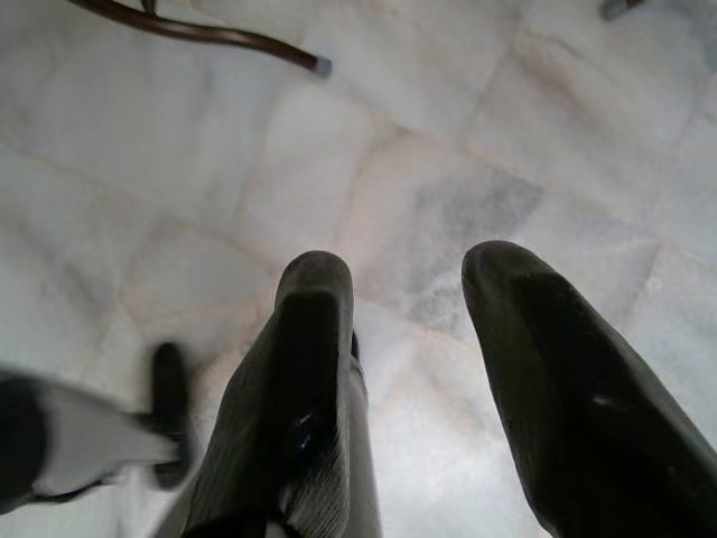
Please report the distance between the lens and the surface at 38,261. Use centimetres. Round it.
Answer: Somewhere near 66 centimetres.
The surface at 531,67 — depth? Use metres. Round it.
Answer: Maybe 0.67 metres.
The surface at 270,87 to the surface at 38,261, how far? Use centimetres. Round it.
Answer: It's about 43 centimetres.
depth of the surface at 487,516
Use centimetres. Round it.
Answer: Estimated at 62 centimetres.
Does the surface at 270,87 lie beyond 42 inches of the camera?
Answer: no
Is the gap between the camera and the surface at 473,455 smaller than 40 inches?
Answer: yes
